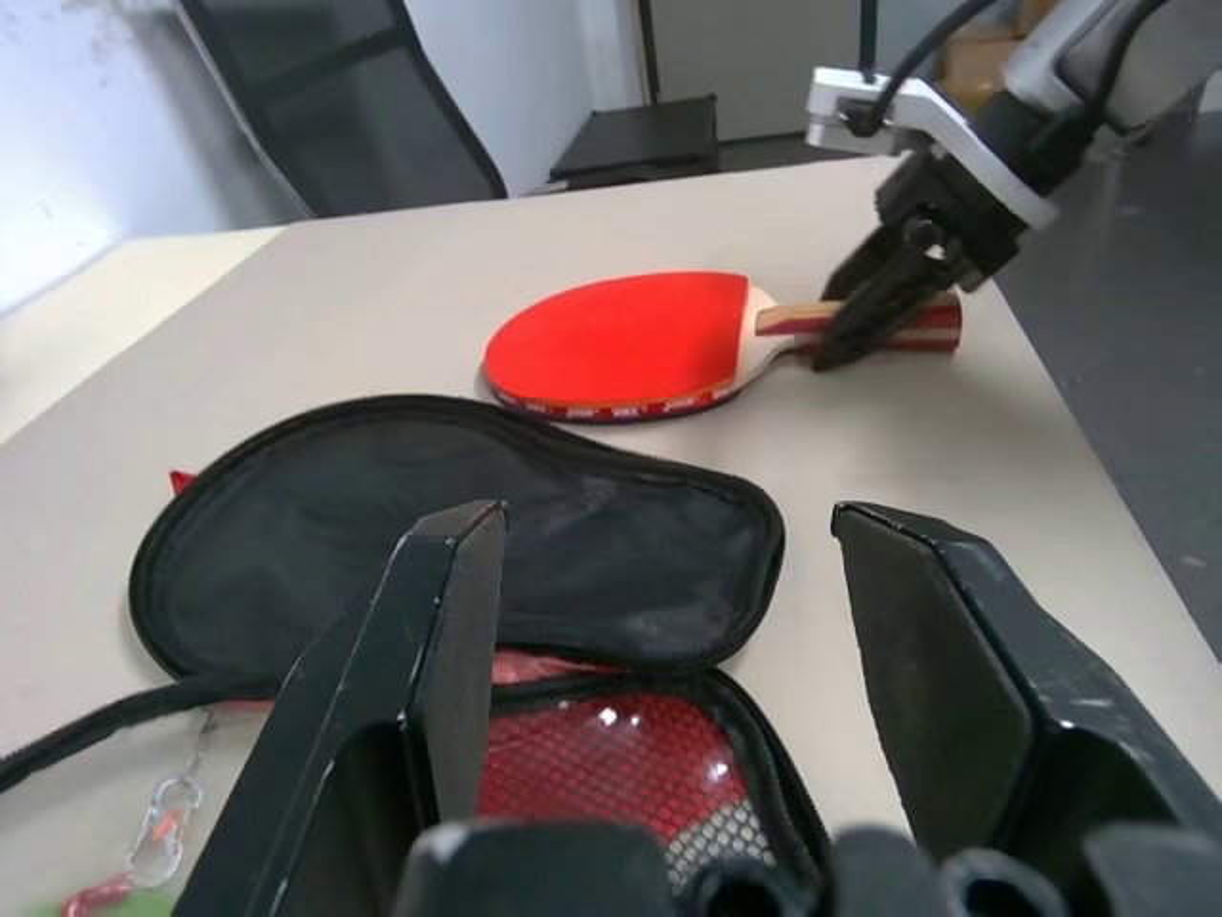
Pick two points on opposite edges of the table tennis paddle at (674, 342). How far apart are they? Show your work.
Real size ≈ 17.7 cm
Edges: (486, 365), (826, 325)
Size in pixels = sqrt((826 - 486)^2 + (365 - 325)^2) = 342 px
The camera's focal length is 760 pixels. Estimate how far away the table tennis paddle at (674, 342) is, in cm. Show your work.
Depth = focal length * real size / size in pixels = 760 * 17.7 / 342 = 39.3 cm
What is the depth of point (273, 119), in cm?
95.9
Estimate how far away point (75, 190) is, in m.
0.752
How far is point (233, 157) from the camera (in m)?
0.978
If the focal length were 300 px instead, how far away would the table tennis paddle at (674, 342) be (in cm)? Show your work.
Depth = focal length * real size / size in pixels = 300 * 17.7 / 342 = 15.5 cm
